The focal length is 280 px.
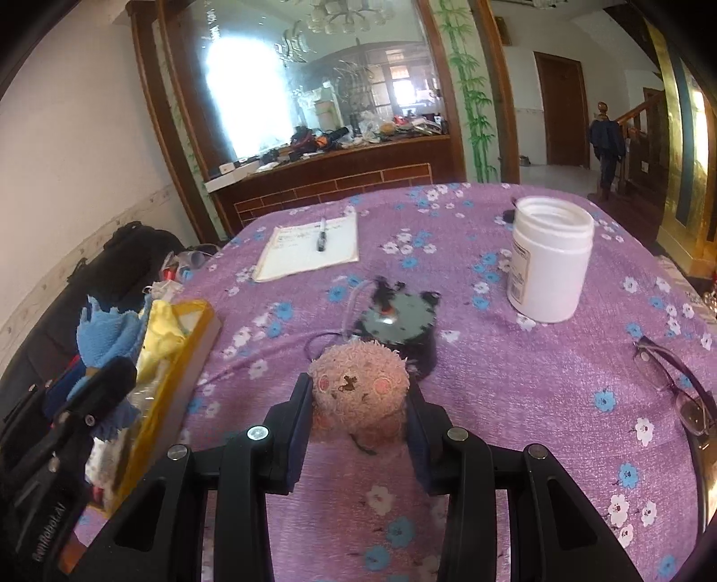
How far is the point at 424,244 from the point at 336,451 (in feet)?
1.042

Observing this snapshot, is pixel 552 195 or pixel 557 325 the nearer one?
pixel 557 325

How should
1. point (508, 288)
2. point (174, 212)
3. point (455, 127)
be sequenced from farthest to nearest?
point (174, 212) > point (455, 127) > point (508, 288)

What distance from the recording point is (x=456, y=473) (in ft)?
0.206

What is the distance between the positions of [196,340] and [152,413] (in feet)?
0.368

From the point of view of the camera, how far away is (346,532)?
0.136 meters

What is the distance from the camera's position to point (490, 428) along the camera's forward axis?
17.1 cm

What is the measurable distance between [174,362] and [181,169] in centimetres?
156.8

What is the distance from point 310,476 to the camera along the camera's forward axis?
17.5cm

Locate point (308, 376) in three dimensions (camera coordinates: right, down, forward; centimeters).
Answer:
(-1.9, 2.9, 11.5)

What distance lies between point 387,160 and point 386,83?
400 mm

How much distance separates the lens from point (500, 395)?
0.189 m

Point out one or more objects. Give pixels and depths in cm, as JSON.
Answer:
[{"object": "black motor", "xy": [396, 322], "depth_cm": 20.7}, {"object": "white jar", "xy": [549, 259], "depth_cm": 19.1}, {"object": "pink plush ball", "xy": [358, 384], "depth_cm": 10.4}, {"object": "yellow box", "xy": [179, 371], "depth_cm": 24.4}, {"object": "pen", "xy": [322, 239], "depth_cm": 46.7}]

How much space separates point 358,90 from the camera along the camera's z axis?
0.941 meters

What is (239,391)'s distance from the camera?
0.256m

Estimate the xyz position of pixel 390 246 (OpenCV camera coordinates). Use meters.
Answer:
(0.055, -0.096, 0.411)

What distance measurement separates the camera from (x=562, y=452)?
13.5cm

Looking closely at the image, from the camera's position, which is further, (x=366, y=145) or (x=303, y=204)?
(x=303, y=204)
